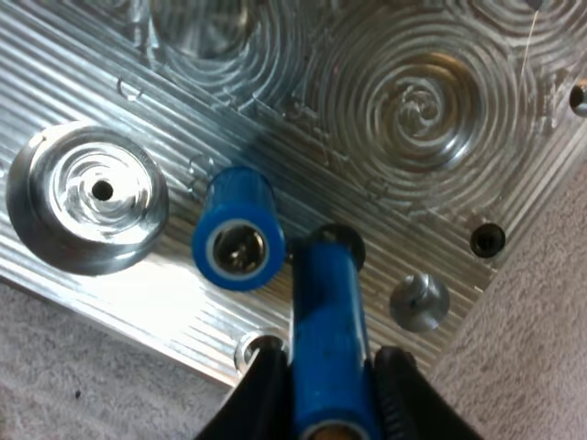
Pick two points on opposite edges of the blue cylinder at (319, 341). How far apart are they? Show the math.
True size ≈ 1.5 cm
Edge pixels: (292, 342), (367, 340)
Size in pixels = √((367 - 292)² + (342 - 340)²) = 75 px
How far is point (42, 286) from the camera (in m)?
0.151
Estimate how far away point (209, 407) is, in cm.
22.5
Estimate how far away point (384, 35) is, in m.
0.144
